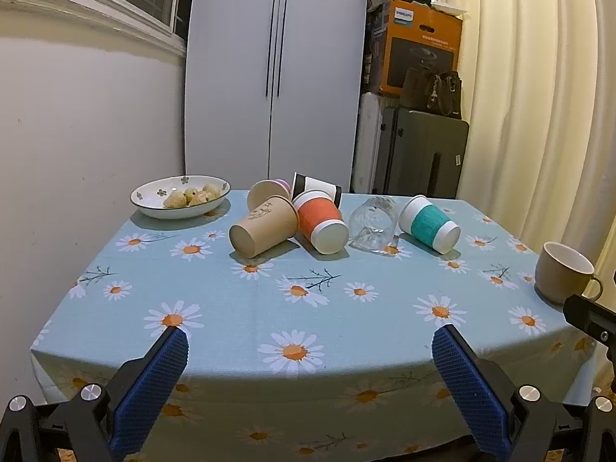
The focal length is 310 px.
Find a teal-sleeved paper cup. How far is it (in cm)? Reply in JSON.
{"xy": [428, 224], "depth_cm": 47.4}
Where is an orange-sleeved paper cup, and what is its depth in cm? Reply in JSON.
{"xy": [321, 221], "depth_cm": 43.3}
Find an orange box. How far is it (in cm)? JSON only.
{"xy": [422, 49], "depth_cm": 126.9}
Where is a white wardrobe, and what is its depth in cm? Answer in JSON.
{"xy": [271, 61], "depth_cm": 147.5}
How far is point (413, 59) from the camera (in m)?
1.298
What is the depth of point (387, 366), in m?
0.267
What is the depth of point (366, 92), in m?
1.591
